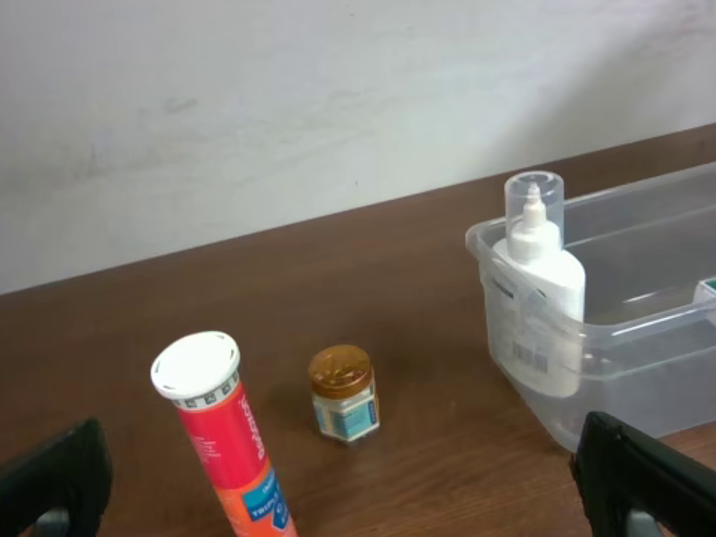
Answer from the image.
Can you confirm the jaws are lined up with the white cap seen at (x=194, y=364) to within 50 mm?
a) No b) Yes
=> a) No
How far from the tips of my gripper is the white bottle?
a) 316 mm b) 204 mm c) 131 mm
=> b) 204 mm
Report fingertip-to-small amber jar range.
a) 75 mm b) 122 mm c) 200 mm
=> c) 200 mm
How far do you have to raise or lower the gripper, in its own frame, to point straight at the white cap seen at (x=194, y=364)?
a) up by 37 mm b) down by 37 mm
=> b) down by 37 mm
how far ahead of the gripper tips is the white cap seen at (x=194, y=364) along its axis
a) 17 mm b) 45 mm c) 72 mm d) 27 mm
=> c) 72 mm
